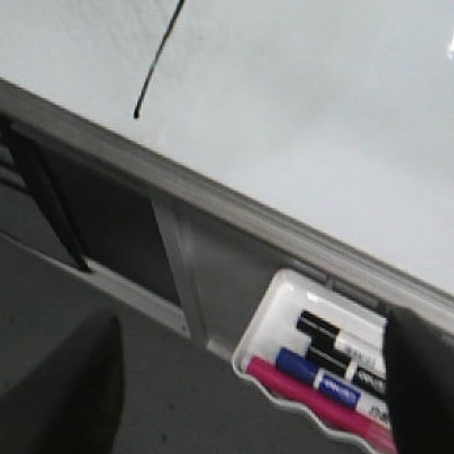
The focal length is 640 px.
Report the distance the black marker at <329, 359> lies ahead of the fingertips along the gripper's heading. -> That'd be 28.2cm.
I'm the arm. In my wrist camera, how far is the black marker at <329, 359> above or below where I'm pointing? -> 20.9cm down.
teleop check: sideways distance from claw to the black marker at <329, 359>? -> Just about 5.2cm to the right.
